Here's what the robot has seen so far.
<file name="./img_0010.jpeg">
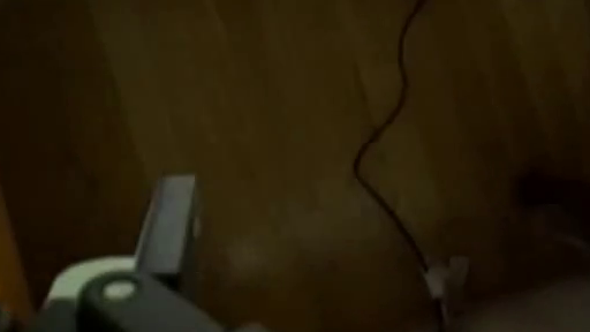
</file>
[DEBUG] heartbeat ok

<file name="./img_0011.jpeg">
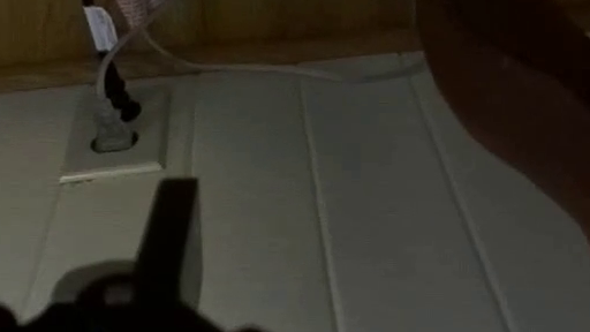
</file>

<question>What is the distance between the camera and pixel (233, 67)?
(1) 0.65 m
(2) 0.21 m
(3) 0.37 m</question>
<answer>(1) 0.65 m</answer>
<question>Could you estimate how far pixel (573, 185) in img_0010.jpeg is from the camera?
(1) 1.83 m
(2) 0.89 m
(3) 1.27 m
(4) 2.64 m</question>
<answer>(3) 1.27 m</answer>
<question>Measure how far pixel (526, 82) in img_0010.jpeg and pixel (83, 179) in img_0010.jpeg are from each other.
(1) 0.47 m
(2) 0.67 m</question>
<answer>(2) 0.67 m</answer>
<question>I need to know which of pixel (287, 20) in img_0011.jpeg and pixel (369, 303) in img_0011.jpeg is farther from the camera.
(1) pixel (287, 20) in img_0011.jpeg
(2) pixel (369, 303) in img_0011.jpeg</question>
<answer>(1) pixel (287, 20) in img_0011.jpeg</answer>
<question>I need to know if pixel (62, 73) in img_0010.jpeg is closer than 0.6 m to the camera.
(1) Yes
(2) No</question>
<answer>(2) No</answer>
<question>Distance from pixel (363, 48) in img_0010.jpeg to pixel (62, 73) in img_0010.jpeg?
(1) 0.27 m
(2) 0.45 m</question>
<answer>(2) 0.45 m</answer>
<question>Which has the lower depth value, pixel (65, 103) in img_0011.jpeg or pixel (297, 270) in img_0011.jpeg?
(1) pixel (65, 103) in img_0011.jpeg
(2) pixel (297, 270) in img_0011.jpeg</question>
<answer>(2) pixel (297, 270) in img_0011.jpeg</answer>
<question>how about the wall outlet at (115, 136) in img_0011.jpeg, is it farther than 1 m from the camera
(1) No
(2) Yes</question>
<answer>(1) No</answer>
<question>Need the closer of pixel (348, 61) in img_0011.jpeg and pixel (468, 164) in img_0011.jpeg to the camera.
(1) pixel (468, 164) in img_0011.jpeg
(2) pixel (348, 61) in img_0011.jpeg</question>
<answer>(1) pixel (468, 164) in img_0011.jpeg</answer>
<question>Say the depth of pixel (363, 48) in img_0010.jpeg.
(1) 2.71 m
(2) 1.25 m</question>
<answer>(2) 1.25 m</answer>
